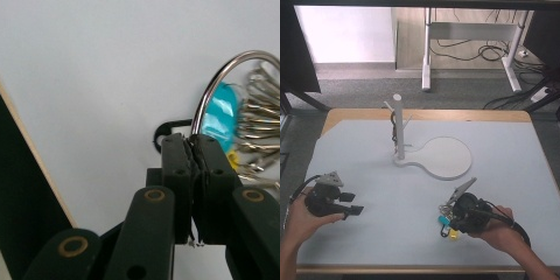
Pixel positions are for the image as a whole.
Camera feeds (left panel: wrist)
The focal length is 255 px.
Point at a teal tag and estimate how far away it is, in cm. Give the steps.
Location: (217, 114)
Endpoints: (204, 114), (235, 118)
Span in pixels = sqrt((235 - 204)**2 + (118 - 114)**2) = 31 px
Physical span ~ 1.8 cm
Distance from the camera = focal length * physical span / span in pixels = 255 * 1.8 / 31 = 14.8 cm
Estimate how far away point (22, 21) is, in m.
0.176
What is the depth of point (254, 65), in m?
0.160
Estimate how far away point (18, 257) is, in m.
0.246
